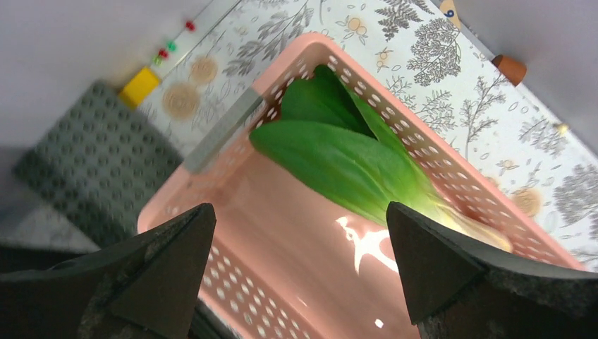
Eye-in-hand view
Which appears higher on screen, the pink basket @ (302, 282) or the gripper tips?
the gripper tips
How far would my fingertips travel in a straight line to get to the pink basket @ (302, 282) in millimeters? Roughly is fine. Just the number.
185
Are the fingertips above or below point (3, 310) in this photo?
above
